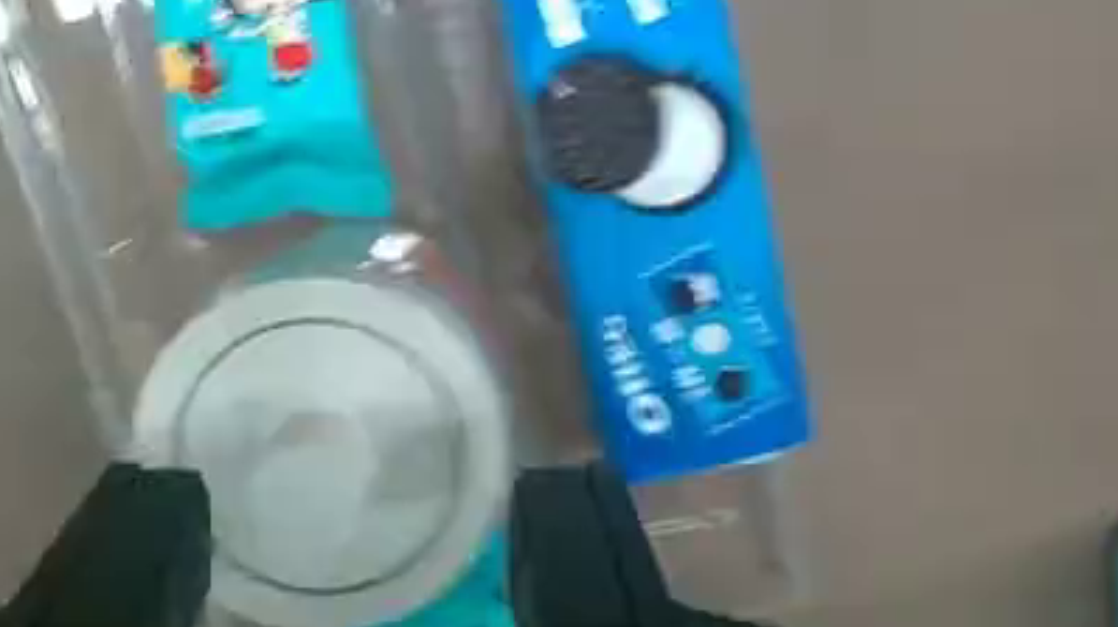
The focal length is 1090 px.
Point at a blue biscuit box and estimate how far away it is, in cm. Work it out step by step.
Pixel: (627, 66)
Opposite edges: (545, 198), (756, 150)
Apparent size = √((756 − 545)² + (198 − 150)²) = 216 px
Actual size ≈ 6.2 cm
Depth = focal length × actual size ÷ apparent size = 1090 × 6.2 ÷ 216 = 31.3 cm
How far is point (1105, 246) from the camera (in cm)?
40.4
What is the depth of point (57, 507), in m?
0.406
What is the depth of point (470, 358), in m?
0.226
